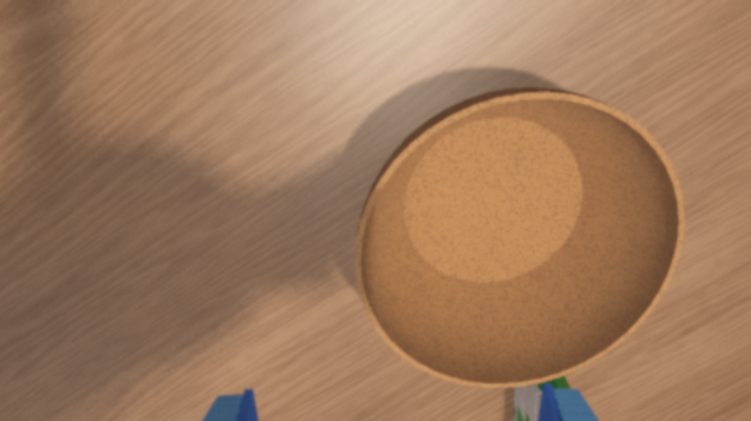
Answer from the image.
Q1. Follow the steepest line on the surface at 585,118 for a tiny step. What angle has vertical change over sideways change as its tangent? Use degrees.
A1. 63°

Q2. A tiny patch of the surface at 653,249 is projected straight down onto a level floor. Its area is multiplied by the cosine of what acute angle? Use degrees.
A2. 76°

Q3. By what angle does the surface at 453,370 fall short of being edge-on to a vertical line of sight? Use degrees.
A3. 7°

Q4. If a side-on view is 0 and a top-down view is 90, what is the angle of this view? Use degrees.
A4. 65°

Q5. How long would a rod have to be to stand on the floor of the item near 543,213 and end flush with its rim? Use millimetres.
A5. 42 millimetres

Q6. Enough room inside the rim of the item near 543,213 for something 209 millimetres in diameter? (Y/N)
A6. N

